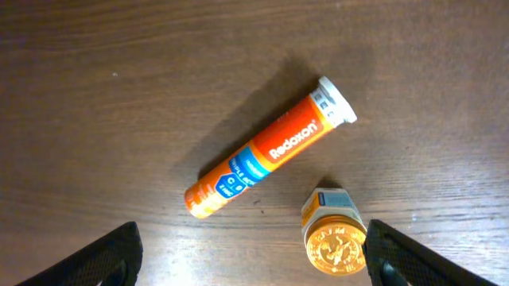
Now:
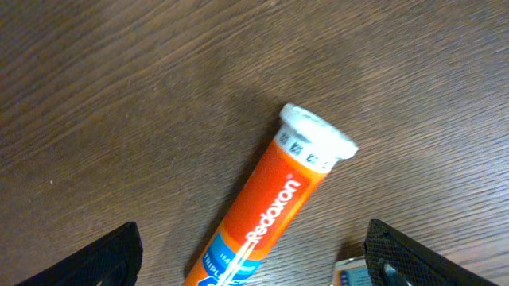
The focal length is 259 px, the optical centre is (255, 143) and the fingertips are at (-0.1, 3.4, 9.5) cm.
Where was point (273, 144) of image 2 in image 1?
[309, 98]
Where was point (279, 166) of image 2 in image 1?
[309, 112]
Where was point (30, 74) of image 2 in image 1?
out of view
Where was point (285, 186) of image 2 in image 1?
[308, 126]
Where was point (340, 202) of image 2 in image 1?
[329, 153]
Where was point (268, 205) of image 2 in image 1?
[292, 135]
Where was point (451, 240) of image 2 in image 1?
[384, 195]
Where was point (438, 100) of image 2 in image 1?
[411, 107]
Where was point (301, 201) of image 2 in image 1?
[312, 139]
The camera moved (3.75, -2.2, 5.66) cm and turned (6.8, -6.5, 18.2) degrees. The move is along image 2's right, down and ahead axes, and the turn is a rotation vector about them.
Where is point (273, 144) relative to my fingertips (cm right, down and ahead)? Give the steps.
Same point in image 1: (309, 98)
Lens distortion: small
With the camera's turn undone = (309, 98) rotated by (-6.8, 6.5, -18.2) degrees = (327, 109)
Shift in x = 327 - 273 = 54 px
Pixels from centre = 327 - 255 = 72 px
Depth = (focal length * move right - pixels from centre * move ahead) / shift = (259 * 3.75 - 72 * 5.66) / 54 = (971.25 - 407.52) / 54 = 563.73 / 54 = 10.4 cm
Right of the camera = (x - centre x) * depth / focal length = (273 - 255) * 10.4 / 259 = 0.7 cm
Down from the camera = (y - centre y) * depth / focal length = (144 - 143) * 10.4 / 259 = 0.0 cm
From the fingertips = (right, down, depth) - fingertips = (0.7, 0.0, 10.4) - (-0.1, 3.4, 9.5) = (0.8, -3.4, 0.9) cm
If I closed now, would that point be between the fingertips? no
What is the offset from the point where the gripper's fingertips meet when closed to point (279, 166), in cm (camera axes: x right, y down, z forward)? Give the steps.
Same point in image 1: (309, 112)
Lens distortion: small
With the camera's turn undone = (309, 112) rotated by (-6.8, 6.5, -18.2) degrees = (331, 122)
Shift in x = 331 - 279 = 52 px
Pixels from centre = 331 - 255 = 76 px
Depth = (focal length * move right - pixels from centre * move ahead) / shift = (259 * 3.75 - 76 * 5.66) / 52 = (971.25 - 430.16) / 52 = 541.09 / 52 = 10.4 cm
Right of the camera = (x - centre x) * depth / focal length = (279 - 255) * 10.4 / 259 = 1.0 cm
Down from the camera = (y - centre y) * depth / focal length = (166 - 143) * 10.4 / 259 = 0.9 cm
From the fingertips = (right, down, depth) - fingertips = (1.0, 0.9, 10.4) - (-0.1, 3.4, 9.5) = (1.1, -2.5, 0.9) cm
If I closed now, would that point be between the fingertips? no
